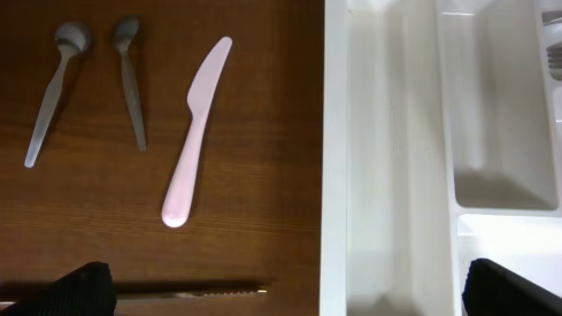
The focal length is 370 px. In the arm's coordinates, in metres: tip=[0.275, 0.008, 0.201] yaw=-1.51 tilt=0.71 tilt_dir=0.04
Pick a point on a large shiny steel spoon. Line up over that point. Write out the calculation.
Large shiny steel spoon: pixel (72, 32)
Going straight down, the gripper lands at: (284, 258)
Gap right in the image ≈ -0.193 m
Gap up in the image ≈ 0.190 m
Image right, in the arm's axes = (cos(yaw), sin(yaw)) = (cos(-1.51), sin(-1.51)) = (0.061, -0.998)
Image up, in the arm's axes = (-sin(yaw), cos(yaw)) = (0.998, 0.061)
Move = gap right × image right + gap up × image up = -0.193 × (0.061, -0.998) + 0.190 × (0.998, 0.061) = (0.178, 0.204) m
Goal = tip + move = (0.275, 0.008) + (0.178, 0.204) = (0.453, 0.212) m
Length of the move = √(0.178² + 0.204²) = 0.271 m
Already lined up (within 0.02 m)? 0.271 ≥ 0.02, so no
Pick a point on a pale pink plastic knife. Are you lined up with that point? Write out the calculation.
Pale pink plastic knife: pixel (179, 195)
Going straight down, the gripper lands at: (284, 258)
Gap right in the image ≈ -0.086 m
Gap up in the image ≈ 0.047 m
Image right, in the arm's axes = (cos(yaw), sin(yaw)) = (cos(-1.51), sin(-1.51)) = (0.061, -0.998)
Image up, in the arm's axes = (-sin(yaw), cos(yaw)) = (0.998, 0.061)
Move = gap right × image right + gap up × image up = -0.086 × (0.061, -0.998) + 0.047 × (0.998, 0.061) = (0.042, 0.089) m
Goal = tip + move = (0.275, 0.008) + (0.042, 0.089) = (0.317, 0.097) m
Length of the move = √(0.042² + 0.089²) = 0.098 m
Lined up (within 0.02 m)? 0.098 ≥ 0.02, so no
